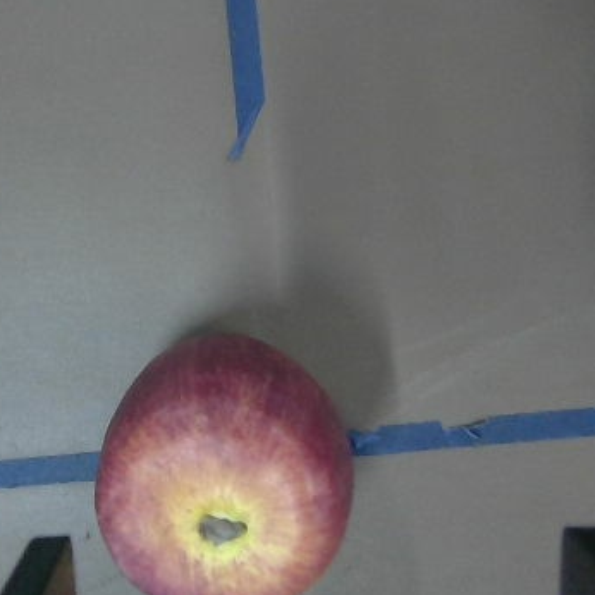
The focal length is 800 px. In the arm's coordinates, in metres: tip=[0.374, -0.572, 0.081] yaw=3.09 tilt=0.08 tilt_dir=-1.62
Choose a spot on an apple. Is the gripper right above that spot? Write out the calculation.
Apple: pixel (224, 477)
Spot straight below the gripper: (300, 484)
Error right in the picture ~ -0.019 m
Error up in the picture ~ 0.003 m
Picture right, in the arm's axes = (cos(yaw), sin(yaw)) = (cos(3.09), sin(3.09)) = (-0.999, 0.052)
Picture up, in the arm's axes = (-sin(yaw), cos(yaw)) = (-0.052, -0.999)
Move = error right * picture right + error up * picture up = -0.019 * (-0.999, 0.052) + 0.003 * (-0.052, -0.999) = (0.019, -0.004) m
Target = tip + move = (0.374, -0.572) + (0.019, -0.004) = (0.393, -0.576) m
Distance to move = sqrt(0.019**2 + (-0.004)**2) = 0.019 m
Lined up (within 0.02 m)? 0.019 < 0.02, so yes
